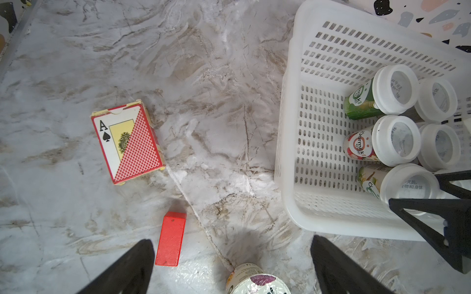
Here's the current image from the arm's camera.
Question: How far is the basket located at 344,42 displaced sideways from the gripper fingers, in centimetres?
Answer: That's 16.0 cm to the right.

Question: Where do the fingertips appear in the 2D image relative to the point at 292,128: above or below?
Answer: The fingertips appear below the point at 292,128 in the 2D image.

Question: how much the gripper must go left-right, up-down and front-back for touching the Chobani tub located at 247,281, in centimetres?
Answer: 1.7 cm to the right, 13.1 cm down and 5.0 cm forward in the gripper frame.

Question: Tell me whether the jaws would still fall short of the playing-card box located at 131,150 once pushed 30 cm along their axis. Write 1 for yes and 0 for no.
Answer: 0

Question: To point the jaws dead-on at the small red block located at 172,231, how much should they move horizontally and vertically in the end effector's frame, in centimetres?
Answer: To line the gripper up with the small red block located at 172,231 in its own frame, it should move 7.8 cm to the left and 9.2 cm down.

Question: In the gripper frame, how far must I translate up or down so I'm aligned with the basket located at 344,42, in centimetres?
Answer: Offset is 11.4 cm up.

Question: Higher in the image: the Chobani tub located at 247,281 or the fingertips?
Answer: The fingertips are higher in the image.

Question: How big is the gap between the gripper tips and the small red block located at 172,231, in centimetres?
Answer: Roughly 14.7 cm.

